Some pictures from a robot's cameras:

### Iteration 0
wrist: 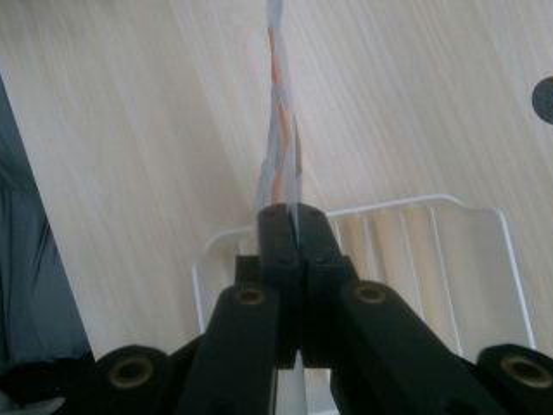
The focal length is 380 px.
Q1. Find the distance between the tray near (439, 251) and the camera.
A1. About 357 millimetres.

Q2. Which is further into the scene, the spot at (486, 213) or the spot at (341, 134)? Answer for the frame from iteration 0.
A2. The spot at (341, 134) is farther.


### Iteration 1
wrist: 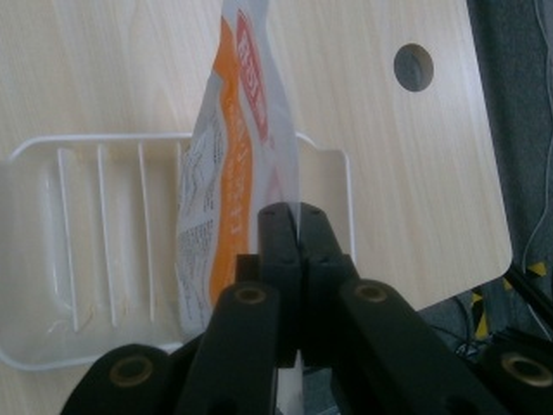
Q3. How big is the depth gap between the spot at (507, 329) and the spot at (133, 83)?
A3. Close to 771 millimetres.

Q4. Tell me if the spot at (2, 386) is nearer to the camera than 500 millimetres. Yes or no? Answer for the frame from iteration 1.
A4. Yes

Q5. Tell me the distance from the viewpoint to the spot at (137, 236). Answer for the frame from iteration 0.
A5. It's 359 millimetres away.

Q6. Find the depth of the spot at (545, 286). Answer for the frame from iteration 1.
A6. Roughly 1227 millimetres.

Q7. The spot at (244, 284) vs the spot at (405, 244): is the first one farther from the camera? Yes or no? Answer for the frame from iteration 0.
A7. No

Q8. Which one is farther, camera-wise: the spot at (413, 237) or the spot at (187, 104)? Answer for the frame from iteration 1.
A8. It would be the spot at (413, 237).

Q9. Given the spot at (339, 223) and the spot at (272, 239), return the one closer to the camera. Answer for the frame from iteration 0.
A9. The spot at (272, 239), by the look of it.

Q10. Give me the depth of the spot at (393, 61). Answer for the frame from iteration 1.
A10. I'd say 386 millimetres.

